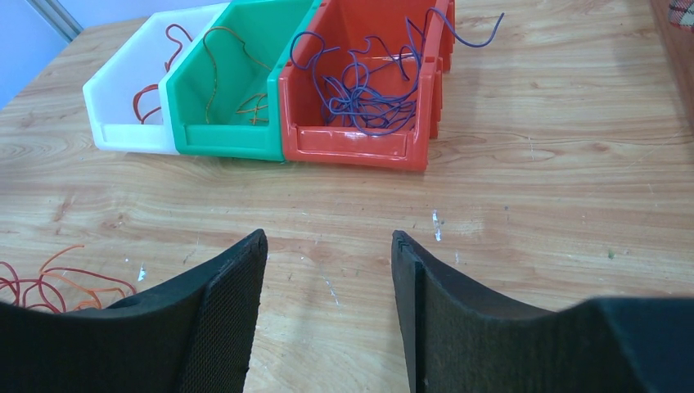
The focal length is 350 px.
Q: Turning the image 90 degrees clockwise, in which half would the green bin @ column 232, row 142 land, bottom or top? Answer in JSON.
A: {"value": "top"}
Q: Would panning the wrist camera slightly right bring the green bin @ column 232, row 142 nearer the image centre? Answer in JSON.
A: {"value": "no"}
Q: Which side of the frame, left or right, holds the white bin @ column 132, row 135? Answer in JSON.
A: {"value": "left"}
